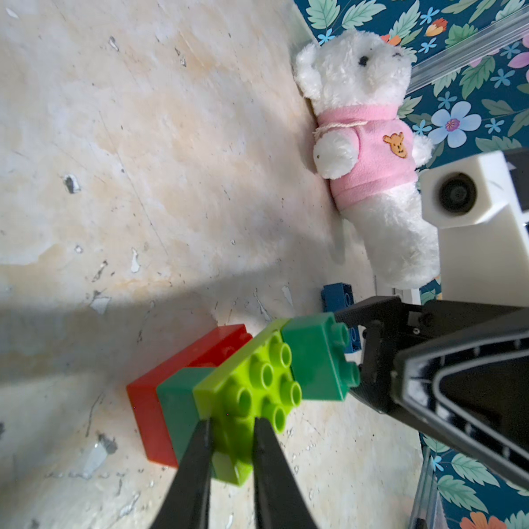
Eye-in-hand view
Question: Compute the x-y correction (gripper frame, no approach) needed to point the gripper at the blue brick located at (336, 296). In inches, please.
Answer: To center the blue brick located at (336, 296) on the tool axis, the gripper moves 3.7 inches right and 2.4 inches down.

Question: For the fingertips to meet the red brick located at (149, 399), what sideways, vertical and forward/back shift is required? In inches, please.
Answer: Getting the fingertips onto the red brick located at (149, 399) requires moving 1.2 inches left, 0.0 inches up and 0.5 inches forward.

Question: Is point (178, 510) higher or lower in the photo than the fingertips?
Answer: Point (178, 510) is lower in the photo.

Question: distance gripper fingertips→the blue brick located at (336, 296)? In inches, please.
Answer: The gap from the gripper tips to the blue brick located at (336, 296) is around 8.1 inches.

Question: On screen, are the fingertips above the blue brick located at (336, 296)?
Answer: No.

